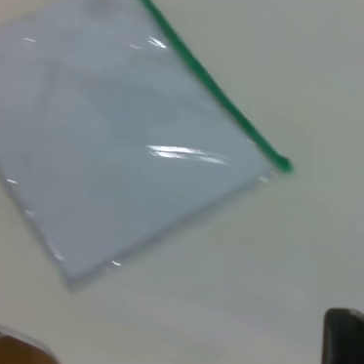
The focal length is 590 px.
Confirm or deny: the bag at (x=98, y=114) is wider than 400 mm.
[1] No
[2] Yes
[1] No
